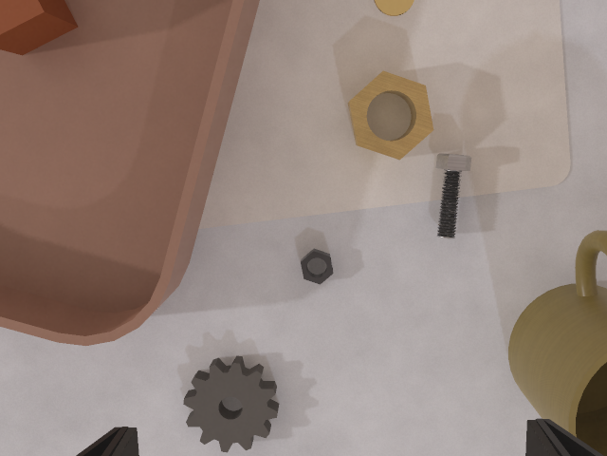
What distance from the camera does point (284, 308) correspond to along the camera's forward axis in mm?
357

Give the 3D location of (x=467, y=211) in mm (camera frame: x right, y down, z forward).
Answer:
(88, -9, 345)

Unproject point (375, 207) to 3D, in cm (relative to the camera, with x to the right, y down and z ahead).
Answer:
(3.8, -1.1, 34.6)

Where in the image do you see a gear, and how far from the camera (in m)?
(224, 418), 0.355 m

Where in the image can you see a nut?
(314,276)

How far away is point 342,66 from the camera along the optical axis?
337mm

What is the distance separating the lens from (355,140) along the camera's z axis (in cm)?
33.9

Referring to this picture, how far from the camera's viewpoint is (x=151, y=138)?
1.123 feet

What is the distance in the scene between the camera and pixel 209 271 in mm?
355

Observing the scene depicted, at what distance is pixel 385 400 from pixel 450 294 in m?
0.070

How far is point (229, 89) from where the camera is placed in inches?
12.58

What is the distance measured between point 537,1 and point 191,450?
30.7cm

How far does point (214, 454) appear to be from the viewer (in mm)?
370

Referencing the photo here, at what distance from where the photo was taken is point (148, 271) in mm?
352

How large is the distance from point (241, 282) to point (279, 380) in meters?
0.059

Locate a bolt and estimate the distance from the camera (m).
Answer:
(450,191), 0.332 m

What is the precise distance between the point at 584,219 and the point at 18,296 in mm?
304
